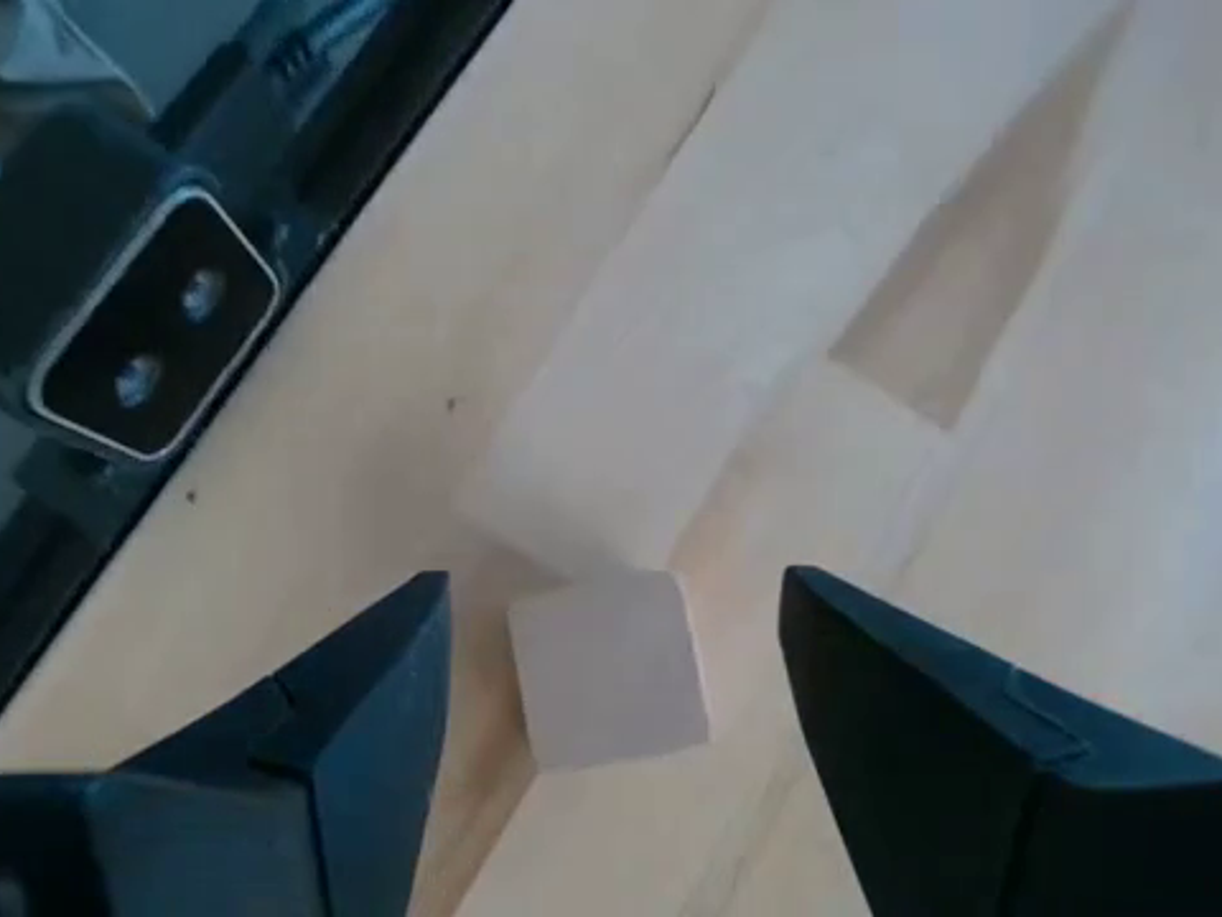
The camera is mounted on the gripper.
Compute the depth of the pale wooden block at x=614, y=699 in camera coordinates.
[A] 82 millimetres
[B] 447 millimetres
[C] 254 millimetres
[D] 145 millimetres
D
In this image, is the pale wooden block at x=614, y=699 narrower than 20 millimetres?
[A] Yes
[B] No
B
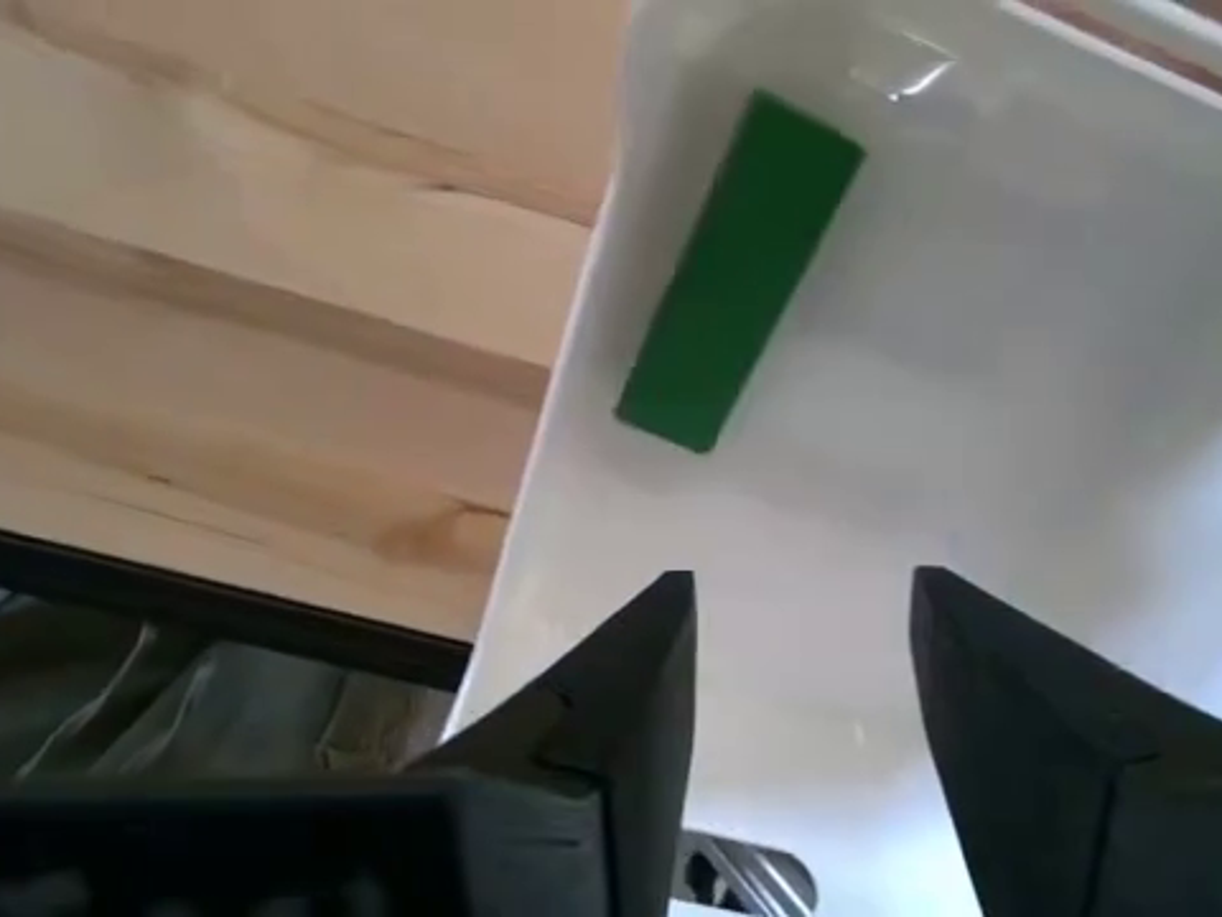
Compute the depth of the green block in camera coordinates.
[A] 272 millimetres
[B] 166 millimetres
B
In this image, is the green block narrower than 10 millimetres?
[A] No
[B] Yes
A
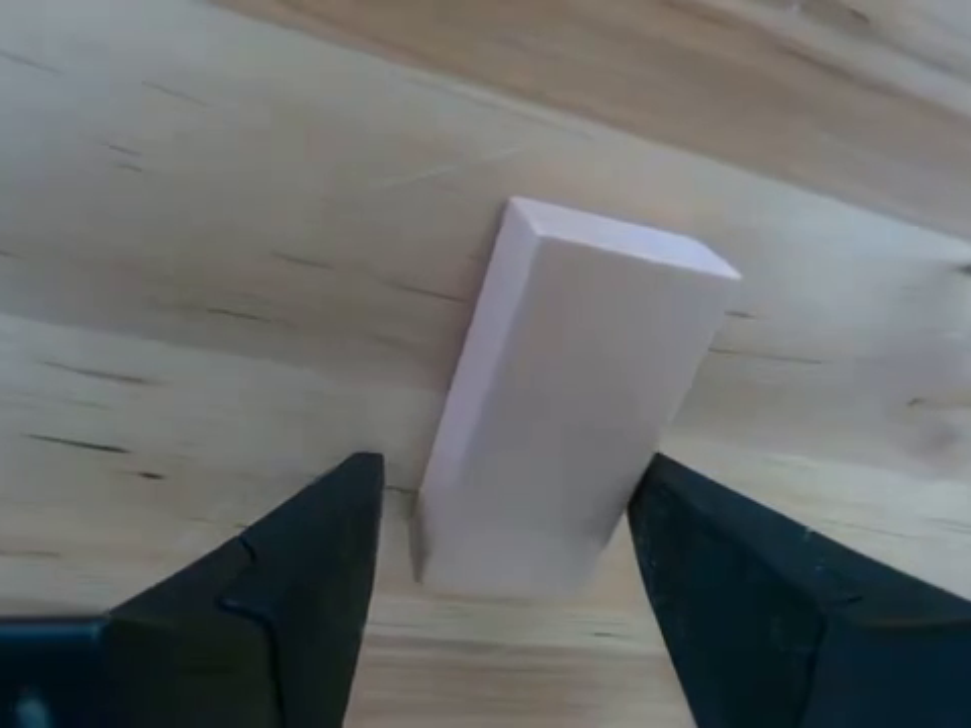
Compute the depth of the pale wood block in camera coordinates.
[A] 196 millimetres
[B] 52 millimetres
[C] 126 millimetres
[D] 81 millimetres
D
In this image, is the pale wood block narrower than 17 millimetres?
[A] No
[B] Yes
A
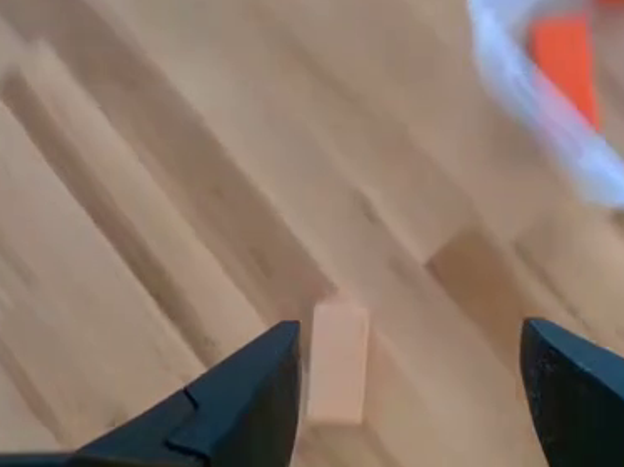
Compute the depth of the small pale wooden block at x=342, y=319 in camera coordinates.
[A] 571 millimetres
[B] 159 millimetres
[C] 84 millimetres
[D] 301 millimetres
D
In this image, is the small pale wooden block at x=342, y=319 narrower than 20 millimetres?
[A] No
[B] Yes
A
